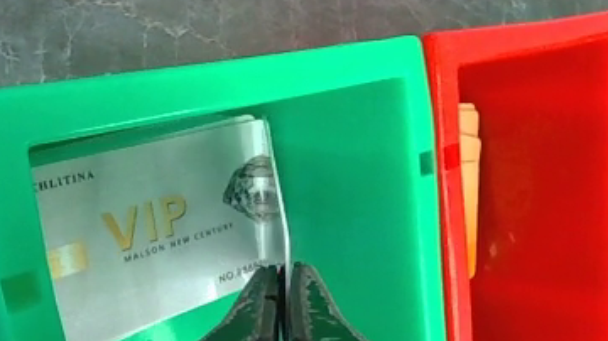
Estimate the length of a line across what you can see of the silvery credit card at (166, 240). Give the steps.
Real span ≈ 5.4 cm
Edge pixels: (147, 142), (181, 311)
Apparent span = sqrt((181 - 147)^2 + (311 - 142)^2) = 172 px
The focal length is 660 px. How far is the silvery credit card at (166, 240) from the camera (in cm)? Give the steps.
Distance = focal length * real span / apparent span = 660 * 5.4 / 172 = 20.7 cm
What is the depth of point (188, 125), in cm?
20.1
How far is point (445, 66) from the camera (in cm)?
18.4
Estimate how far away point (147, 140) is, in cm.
19.3
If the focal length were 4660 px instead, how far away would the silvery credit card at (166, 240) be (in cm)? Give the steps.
Distance = focal length * real span / apparent span = 4660 * 5.4 / 172 = 146.3 cm
